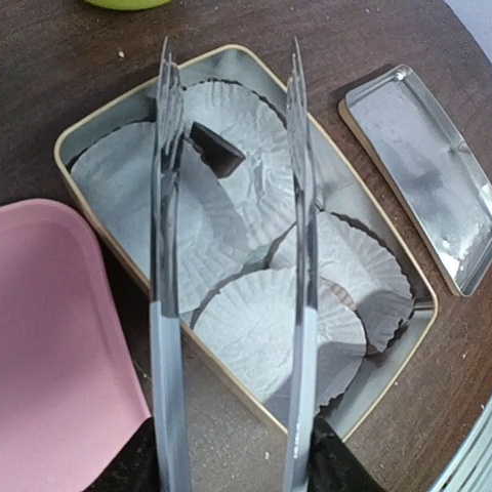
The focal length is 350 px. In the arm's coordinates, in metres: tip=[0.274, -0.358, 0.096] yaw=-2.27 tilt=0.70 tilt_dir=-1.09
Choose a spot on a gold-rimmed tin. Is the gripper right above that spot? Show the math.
Gold-rimmed tin: at (63, 154)
Spot straight below the gripper: (184, 387)
Gap right in the picture: about -0.065 m
Gap up in the picture: about 0.102 m
Picture right, in the arm's axes = (cos(yaw), sin(yaw)) = (cos(-2.27), sin(-2.27)) = (-0.644, -0.765)
Picture up, in the arm's axes = (-sin(yaw), cos(yaw)) = (0.765, -0.644)
Move = gap right * picture right + gap up * picture up = -0.065 * (-0.644, -0.765) + 0.102 * (0.765, -0.644) = (0.120, -0.016) m
Target = tip + move = (0.274, -0.358) + (0.120, -0.016) = (0.394, -0.374) m
Distance to move = sqrt(0.120^2 + (-0.016)^2) = 0.121 m
Lined up (within 0.02 m)? 0.121 >= 0.02, so no
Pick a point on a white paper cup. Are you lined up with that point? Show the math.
White paper cup: at (247, 129)
Spot straight below the gripper: (184, 387)
Gap right in the picture: about 0.030 m
Gap up in the picture: about 0.145 m
Picture right, in the arm's axes = (cos(yaw), sin(yaw)) = (cos(-2.27), sin(-2.27)) = (-0.644, -0.765)
Picture up, in the arm's axes = (-sin(yaw), cos(yaw)) = (0.765, -0.644)
Move = gap right * picture right + gap up * picture up = 0.030 * (-0.644, -0.765) + 0.145 * (0.765, -0.644) = (0.092, -0.116) m
Target = tip + move = (0.274, -0.358) + (0.092, -0.116) = (0.366, -0.474) m
Distance to move = sqrt(0.092^2 + (-0.116)^2) = 0.148 m
Lined up (within 0.02 m)? 0.148 >= 0.02, so no
